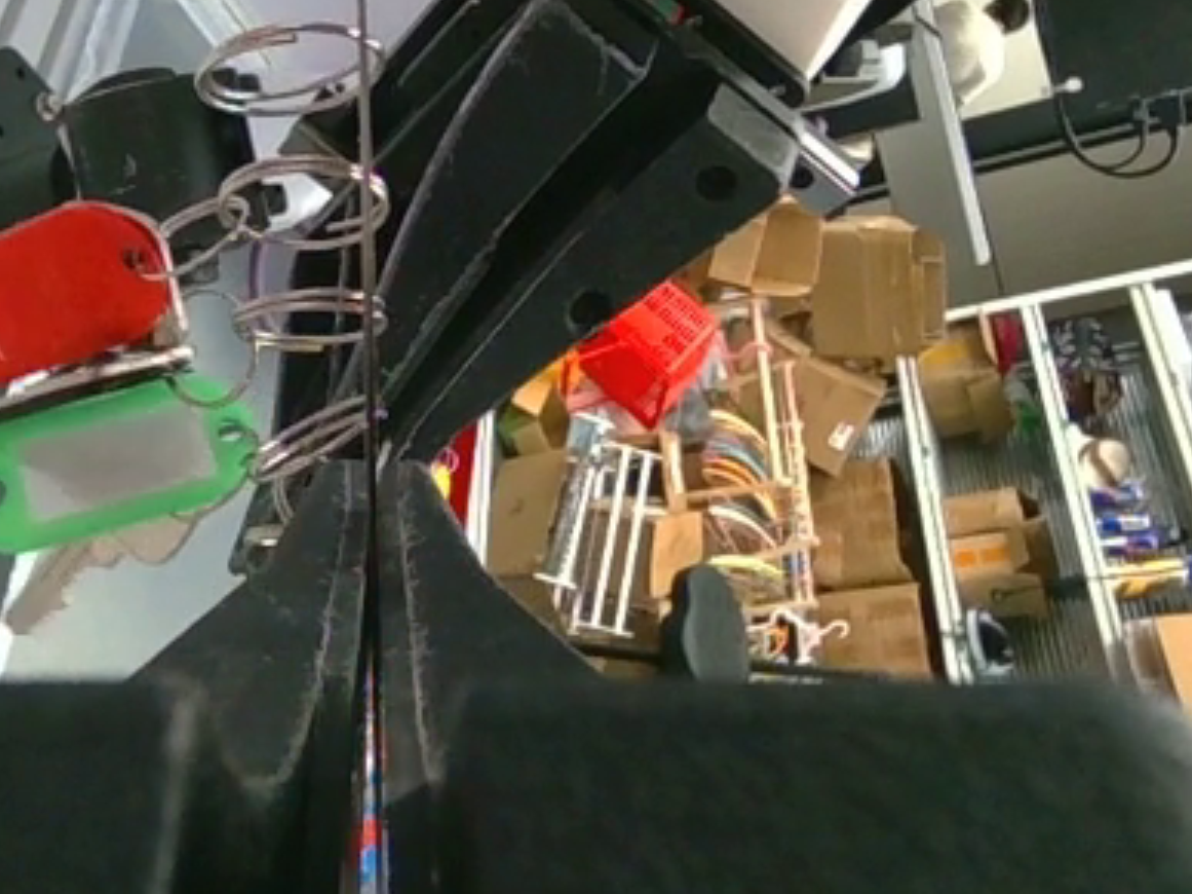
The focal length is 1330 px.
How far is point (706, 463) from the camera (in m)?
3.796
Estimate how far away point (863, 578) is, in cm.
377.5
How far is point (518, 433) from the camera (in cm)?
340.0
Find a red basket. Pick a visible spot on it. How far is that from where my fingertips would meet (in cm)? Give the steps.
Where the fingertips would meet: pixel (381, 471), depth ≈ 14.9 cm
Red basket: pixel (642, 359), depth ≈ 353.1 cm
Forward = object depth - fingertip depth = 353.1 - 14.9 = 338.2 cm
Right of the fingertips ≈ 64.4 cm
Down from the fingertips ≈ 12.7 cm
Total distance = sqrt(forward^2 + right^2 + down^2) = sqrt(338.2^2 + 64.4^2 + 12.7^2) = 344.5 cm
